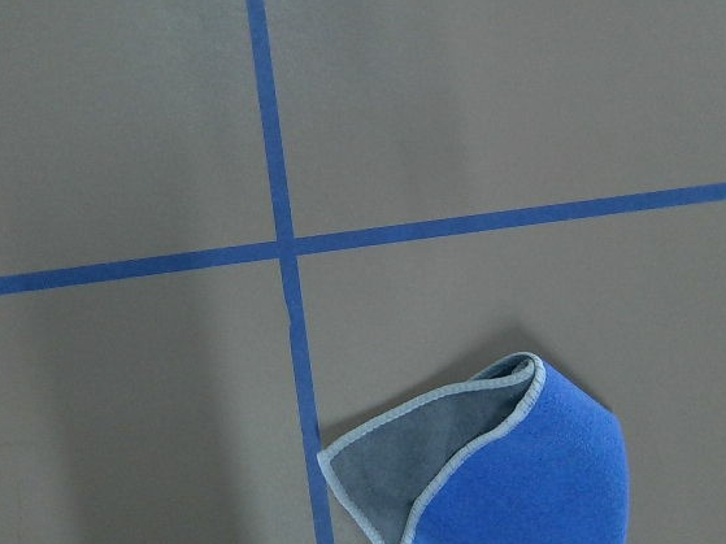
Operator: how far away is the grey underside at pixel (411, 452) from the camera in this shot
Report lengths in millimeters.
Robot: 347 mm
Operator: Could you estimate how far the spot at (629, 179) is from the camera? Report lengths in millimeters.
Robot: 361 mm
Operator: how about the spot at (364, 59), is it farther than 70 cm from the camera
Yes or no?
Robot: no
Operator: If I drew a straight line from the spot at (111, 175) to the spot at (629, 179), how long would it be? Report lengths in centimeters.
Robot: 30.1 cm
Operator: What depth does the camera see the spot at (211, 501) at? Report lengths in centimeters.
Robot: 34.4 cm
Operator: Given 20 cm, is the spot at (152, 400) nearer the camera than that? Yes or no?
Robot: no
